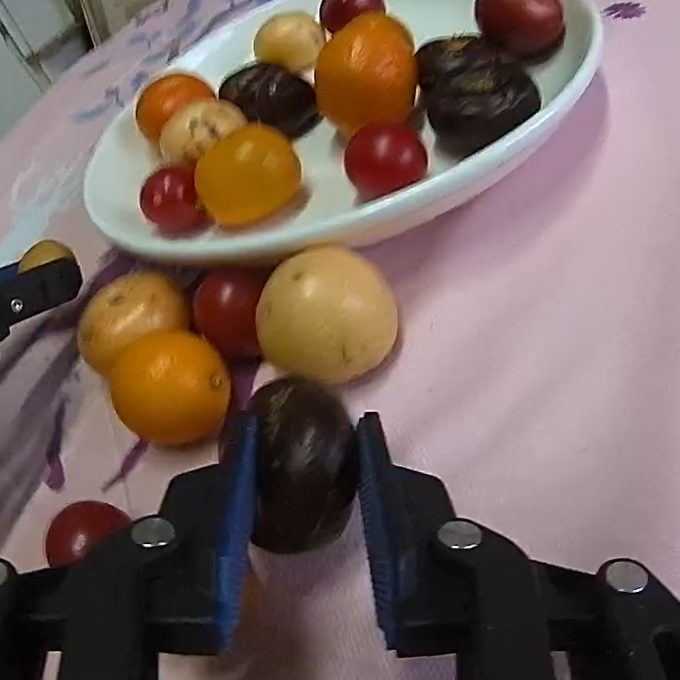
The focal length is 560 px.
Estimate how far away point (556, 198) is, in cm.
18.0
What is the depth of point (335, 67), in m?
0.205
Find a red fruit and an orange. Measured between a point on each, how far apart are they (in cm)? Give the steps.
Red fruit: at (517, 10), depth ≈ 20.4 cm
Orange: at (167, 380), depth ≈ 15.7 cm
Offset in the image plane ≈ 19.6 cm
Depth offset = 20.4 - 15.7 = 4.7 cm
Total distance = √(offset in the image plane² + depth offset²) = √(19.6² + 4.7²) = 20.2 cm
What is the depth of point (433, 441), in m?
0.142
